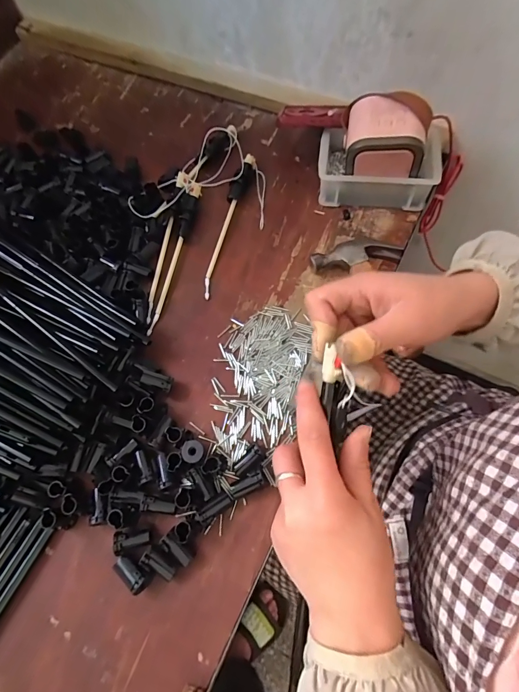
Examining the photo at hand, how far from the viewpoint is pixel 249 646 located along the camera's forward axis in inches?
32.86

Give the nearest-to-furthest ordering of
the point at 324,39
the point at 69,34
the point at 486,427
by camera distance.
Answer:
the point at 486,427, the point at 324,39, the point at 69,34

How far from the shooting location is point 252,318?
0.443m

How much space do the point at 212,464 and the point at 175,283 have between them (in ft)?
0.798

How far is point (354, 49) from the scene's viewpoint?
467 millimetres

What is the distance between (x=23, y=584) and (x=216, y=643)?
0.205 meters

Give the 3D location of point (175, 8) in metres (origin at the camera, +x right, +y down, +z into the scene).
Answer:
(-0.127, -0.507, 0.537)

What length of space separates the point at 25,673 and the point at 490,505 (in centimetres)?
43.2

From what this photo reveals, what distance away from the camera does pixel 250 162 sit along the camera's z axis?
0.521 m

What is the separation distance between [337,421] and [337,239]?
0.315 m

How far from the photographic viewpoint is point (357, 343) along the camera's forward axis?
224 millimetres

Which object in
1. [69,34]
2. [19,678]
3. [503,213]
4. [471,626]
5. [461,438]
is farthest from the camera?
[69,34]

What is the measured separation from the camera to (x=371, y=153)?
16.13 inches

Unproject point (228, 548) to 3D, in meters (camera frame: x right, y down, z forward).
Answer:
(-0.030, 0.201, 0.355)

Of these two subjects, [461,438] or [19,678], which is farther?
[19,678]

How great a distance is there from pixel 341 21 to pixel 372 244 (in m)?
0.283

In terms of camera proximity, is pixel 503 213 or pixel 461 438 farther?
pixel 503 213

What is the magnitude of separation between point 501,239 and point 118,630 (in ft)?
1.571

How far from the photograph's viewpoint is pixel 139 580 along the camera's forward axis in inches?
13.09

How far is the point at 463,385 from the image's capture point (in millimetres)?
505

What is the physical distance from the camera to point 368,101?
0.417m

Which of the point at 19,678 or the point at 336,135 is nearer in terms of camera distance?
the point at 19,678

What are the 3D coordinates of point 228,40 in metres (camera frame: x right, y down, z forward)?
(-0.046, -0.458, 0.537)
